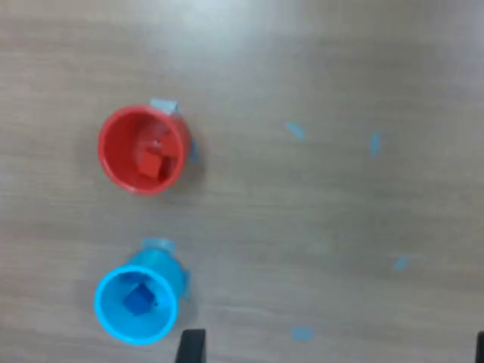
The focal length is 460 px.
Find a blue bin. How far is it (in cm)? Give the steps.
Pixel: (137, 298)
Opposite edges: (121, 267), (167, 332)
Size in pixels = √((167 - 121)² + (332 - 267)²) = 80 px
Real size ≈ 9.6 cm
Distance from the camera = focal length × real size / size in pixels = 460 × 9.6 / 80 = 55.2 cm
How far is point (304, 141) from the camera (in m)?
0.546
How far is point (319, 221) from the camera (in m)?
0.570
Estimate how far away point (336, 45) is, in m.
0.515
